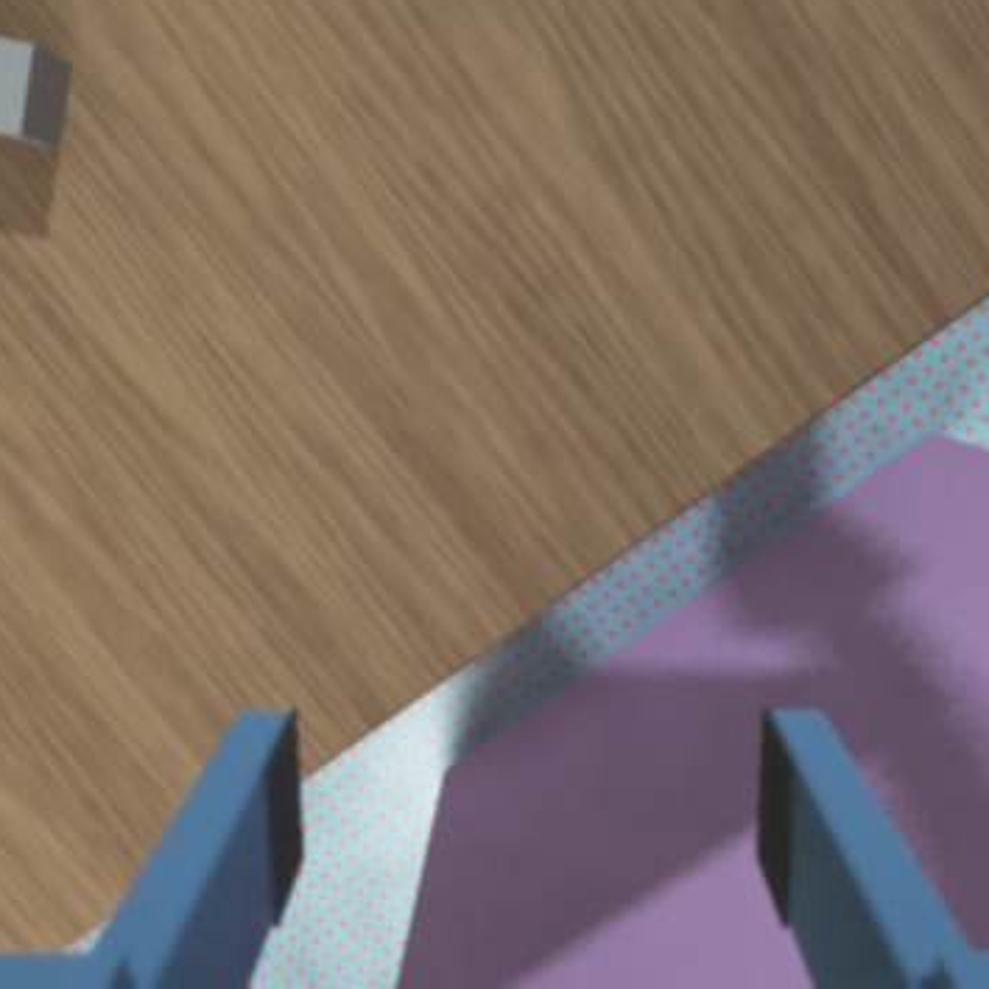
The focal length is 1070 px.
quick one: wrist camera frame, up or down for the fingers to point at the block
Up

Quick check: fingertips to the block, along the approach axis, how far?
7.8in

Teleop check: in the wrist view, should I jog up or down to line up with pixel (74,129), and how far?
Up by 4.2in

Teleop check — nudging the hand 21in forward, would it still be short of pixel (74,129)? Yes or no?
No

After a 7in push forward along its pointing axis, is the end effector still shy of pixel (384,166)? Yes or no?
Yes

